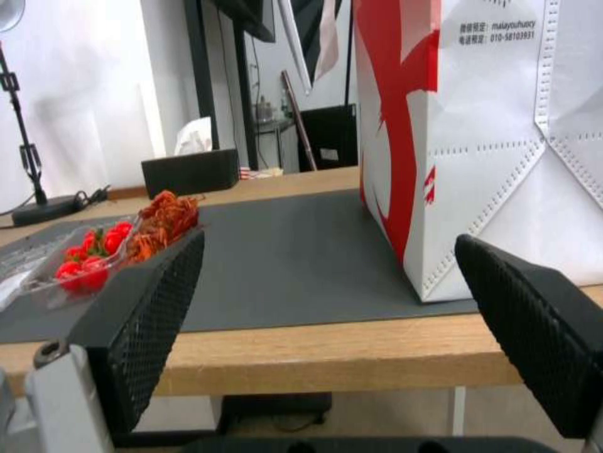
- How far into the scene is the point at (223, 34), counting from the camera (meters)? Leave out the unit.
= 1.196
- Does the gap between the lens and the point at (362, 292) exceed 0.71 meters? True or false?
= False
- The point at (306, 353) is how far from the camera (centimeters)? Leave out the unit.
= 23.0
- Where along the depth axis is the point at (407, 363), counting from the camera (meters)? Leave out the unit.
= 0.211
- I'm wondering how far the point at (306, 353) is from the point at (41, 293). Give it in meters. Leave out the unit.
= 0.312
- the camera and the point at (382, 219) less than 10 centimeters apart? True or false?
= False
